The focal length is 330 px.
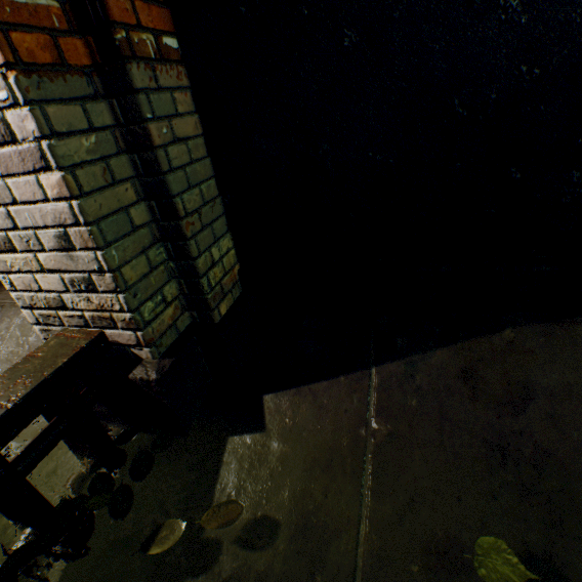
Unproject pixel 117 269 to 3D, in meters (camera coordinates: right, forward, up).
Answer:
(-0.67, 1.28, 0.08)

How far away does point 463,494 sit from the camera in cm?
116

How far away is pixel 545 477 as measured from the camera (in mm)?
1141

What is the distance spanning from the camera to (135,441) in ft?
5.32

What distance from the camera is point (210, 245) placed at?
5.23 feet

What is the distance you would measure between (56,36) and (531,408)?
2123 millimetres

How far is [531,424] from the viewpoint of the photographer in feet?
4.08

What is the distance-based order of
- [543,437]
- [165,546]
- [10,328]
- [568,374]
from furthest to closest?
[10,328] → [568,374] → [543,437] → [165,546]

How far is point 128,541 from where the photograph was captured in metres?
1.28

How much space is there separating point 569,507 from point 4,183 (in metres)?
2.22

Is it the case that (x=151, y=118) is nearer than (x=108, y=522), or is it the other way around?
(x=151, y=118)

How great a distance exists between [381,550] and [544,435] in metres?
0.74

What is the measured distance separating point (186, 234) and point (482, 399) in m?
1.42

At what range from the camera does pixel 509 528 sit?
107 cm

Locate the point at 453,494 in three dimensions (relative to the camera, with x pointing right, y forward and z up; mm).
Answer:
(585, 1170, -731)

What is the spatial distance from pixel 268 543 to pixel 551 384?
125 centimetres

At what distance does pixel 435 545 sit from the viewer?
3.53 ft

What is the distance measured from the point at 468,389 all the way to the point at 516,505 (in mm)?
414

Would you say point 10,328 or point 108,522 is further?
point 10,328

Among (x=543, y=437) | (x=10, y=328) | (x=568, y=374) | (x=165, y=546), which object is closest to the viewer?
(x=165, y=546)

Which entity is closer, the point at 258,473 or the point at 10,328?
the point at 258,473

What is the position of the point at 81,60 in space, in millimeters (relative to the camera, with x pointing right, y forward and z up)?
(-710, 1127, 782)

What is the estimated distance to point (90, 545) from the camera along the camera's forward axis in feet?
4.25
